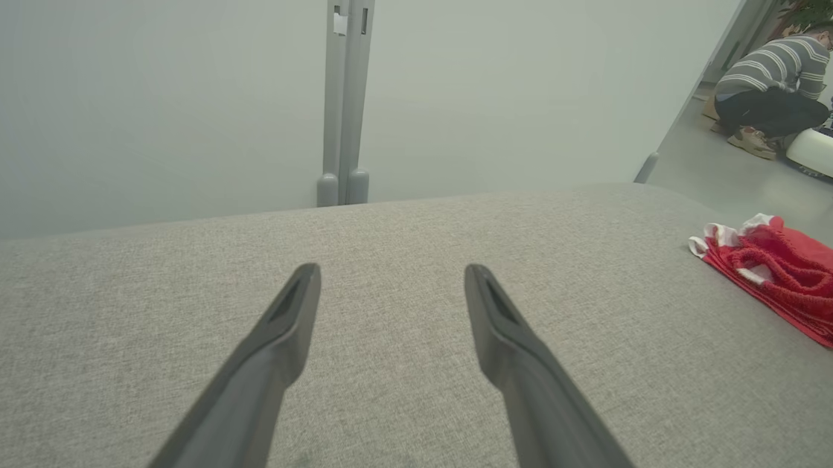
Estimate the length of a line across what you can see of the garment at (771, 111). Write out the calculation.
Real size ~ 25.9 cm
Edges: (769, 89), (775, 137)
Size in pixels = sqrt((775 - 769)**2 + (137 - 89)**2) = 48 px
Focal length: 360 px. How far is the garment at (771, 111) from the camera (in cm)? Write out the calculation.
Depth = focal length * real size / size in pixels = 360 * 25.9 / 48 = 194.2 cm
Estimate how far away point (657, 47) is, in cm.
75.9
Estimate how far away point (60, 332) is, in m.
0.18
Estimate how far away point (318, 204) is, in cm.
65.5
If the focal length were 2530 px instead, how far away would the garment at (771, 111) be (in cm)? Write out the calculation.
Depth = focal length * real size / size in pixels = 2530 * 25.9 / 48 = 1365.1 cm
